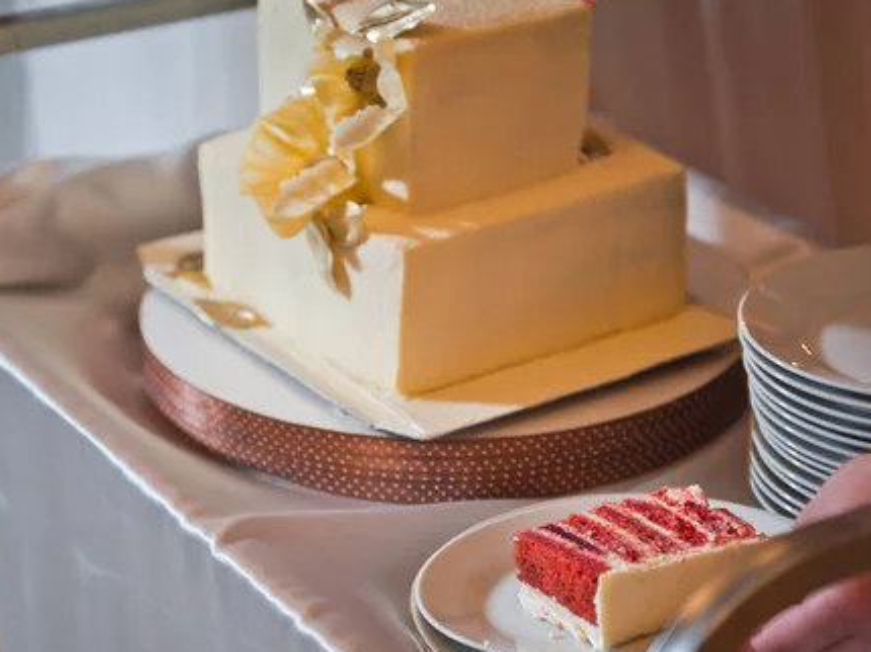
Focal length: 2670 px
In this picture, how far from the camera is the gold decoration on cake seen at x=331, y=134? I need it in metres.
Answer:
1.747 metres.
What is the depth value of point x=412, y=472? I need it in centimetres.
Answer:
168.7 centimetres.
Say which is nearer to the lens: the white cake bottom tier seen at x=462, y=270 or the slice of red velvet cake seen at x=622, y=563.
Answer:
The slice of red velvet cake.
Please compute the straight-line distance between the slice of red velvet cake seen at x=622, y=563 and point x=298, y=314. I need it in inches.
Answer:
16.0 inches.
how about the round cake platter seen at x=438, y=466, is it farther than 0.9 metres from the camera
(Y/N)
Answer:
Y.
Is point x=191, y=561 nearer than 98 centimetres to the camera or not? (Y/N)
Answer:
N.
